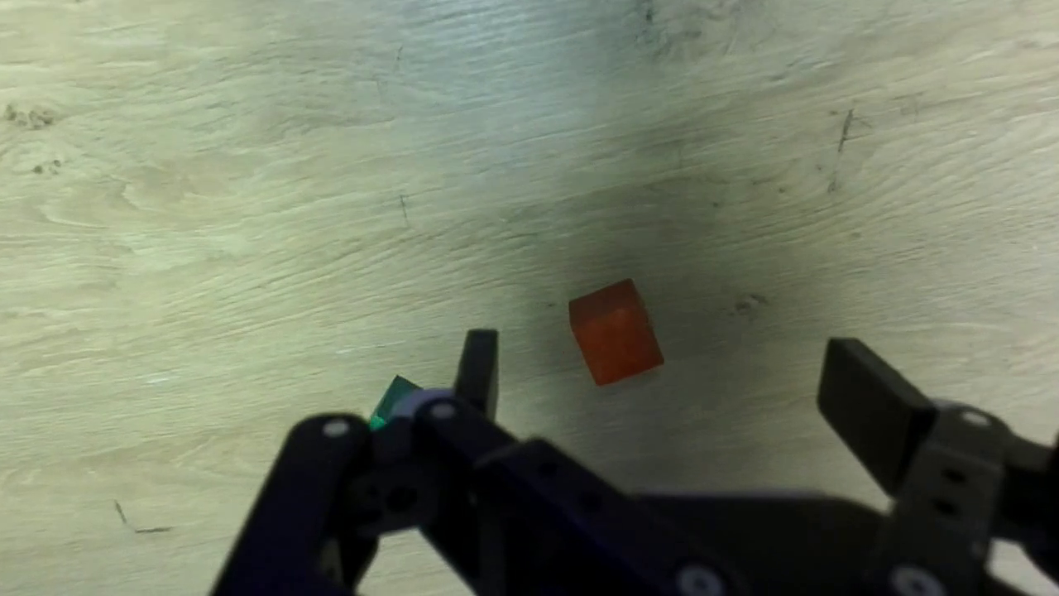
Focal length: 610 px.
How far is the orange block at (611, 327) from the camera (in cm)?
34.2
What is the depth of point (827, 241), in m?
0.338
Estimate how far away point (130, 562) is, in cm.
42.5
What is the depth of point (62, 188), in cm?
34.0
